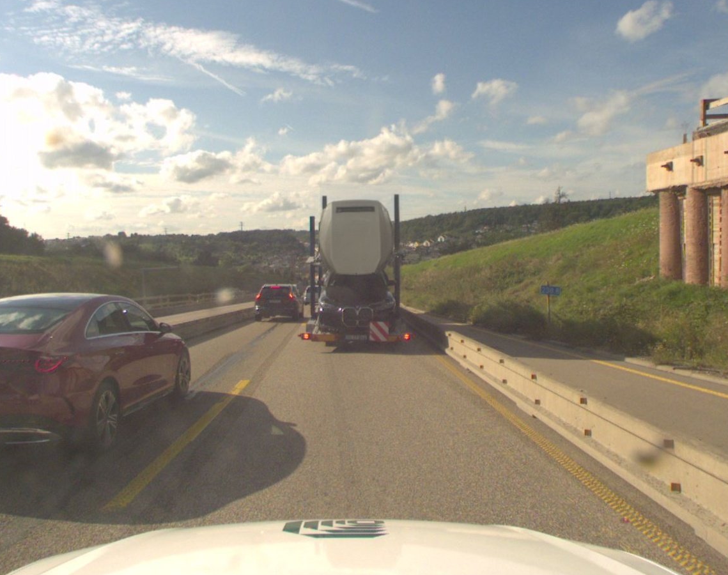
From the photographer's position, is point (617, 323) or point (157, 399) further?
point (617, 323)

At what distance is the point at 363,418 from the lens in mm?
7029

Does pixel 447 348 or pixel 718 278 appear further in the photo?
pixel 718 278

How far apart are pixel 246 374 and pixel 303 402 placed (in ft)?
9.52

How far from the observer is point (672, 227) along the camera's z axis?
20.6 metres

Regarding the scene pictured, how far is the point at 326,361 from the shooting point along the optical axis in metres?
12.3

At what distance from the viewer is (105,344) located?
18.8 feet

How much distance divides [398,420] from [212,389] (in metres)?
3.47

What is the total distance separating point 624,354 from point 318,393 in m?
7.01

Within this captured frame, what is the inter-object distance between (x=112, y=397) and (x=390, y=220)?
31.7 ft

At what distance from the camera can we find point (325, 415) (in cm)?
722

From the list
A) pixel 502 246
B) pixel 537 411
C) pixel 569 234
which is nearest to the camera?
pixel 537 411

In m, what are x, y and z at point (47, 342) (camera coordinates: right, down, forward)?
(-2.57, 0.44, 4.85)

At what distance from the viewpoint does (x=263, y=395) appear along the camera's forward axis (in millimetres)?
8522

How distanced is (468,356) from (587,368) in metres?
2.04

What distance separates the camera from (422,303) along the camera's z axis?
37.4 m

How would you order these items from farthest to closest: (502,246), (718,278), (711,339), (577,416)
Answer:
1. (502,246)
2. (718,278)
3. (711,339)
4. (577,416)

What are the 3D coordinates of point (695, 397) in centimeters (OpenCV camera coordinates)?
(427, 141, 837)

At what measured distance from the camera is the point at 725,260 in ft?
58.8

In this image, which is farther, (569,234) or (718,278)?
(569,234)

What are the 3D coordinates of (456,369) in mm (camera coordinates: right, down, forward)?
(1574, 1430, 11046)

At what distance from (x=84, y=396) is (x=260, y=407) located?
2873mm

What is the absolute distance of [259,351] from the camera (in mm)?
14487
